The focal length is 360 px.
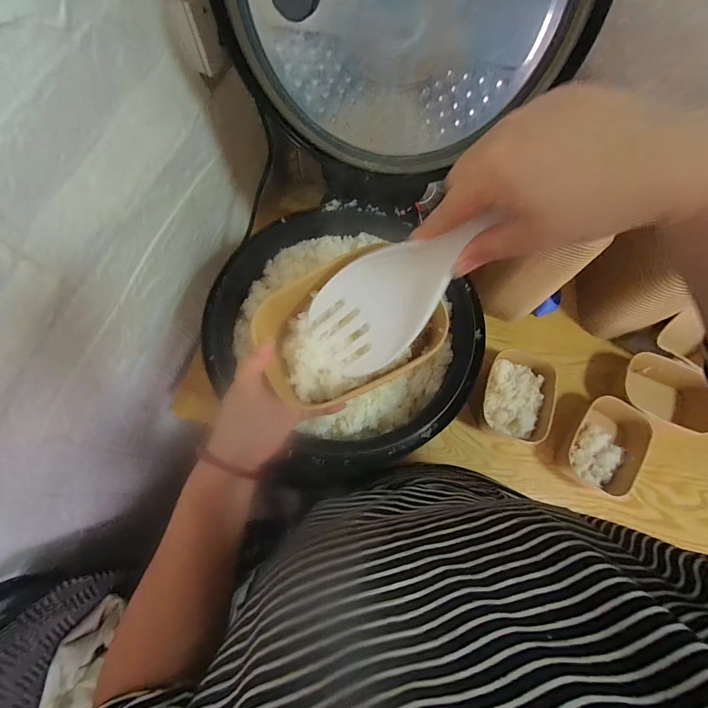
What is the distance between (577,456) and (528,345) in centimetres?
23.3

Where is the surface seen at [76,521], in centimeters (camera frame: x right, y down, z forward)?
(-45.3, 27.4, 59.2)

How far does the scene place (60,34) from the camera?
0.35 metres

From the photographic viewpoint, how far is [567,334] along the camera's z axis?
0.76 metres

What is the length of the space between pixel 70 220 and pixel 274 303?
10.94 inches

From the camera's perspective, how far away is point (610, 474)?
0.66m

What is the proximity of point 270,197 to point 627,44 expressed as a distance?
2.140 ft

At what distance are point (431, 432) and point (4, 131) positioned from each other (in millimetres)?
522

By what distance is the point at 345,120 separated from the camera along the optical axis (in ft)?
1.52

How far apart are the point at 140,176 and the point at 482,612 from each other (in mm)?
592

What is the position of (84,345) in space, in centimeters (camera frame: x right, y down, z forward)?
(-36.1, -1.1, 48.6)

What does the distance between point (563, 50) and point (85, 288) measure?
1.947 feet

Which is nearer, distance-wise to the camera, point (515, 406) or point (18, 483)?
point (18, 483)

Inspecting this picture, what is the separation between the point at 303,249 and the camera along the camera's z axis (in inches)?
21.17

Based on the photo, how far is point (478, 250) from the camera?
0.788 ft

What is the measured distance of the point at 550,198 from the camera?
0.591ft

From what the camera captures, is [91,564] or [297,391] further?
[91,564]

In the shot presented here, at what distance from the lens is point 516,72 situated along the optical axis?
38.7cm

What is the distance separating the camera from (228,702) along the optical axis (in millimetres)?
217

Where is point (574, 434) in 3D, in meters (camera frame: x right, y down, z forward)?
(0.413, 0.151, 0.678)

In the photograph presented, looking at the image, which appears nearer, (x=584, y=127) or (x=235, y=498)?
(x=584, y=127)

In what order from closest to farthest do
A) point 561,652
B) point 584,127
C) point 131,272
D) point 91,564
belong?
point 584,127 < point 561,652 < point 131,272 < point 91,564

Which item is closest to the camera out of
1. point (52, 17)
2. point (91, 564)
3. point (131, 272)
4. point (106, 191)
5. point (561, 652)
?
point (561, 652)
